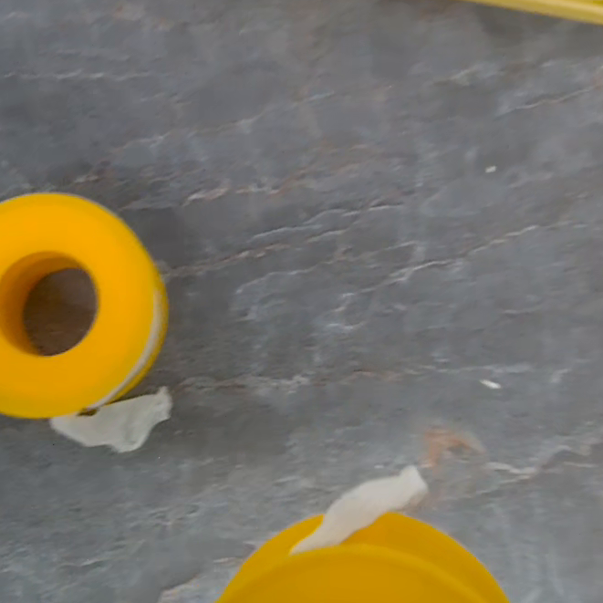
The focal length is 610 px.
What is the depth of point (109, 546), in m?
0.183
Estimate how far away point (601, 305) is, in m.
0.220
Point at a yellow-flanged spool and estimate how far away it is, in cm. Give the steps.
Position in the image: (34, 235)
Edges: (27, 195), (64, 414)
Span in the image = sqrt((64 - 27)^2 + (414 - 195)^2) = 222 px
True span: about 5.8 cm
Depth = focal length * true span / span in the image = 610 * 5.8 / 222 = 15.9 cm
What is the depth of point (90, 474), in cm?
18.5
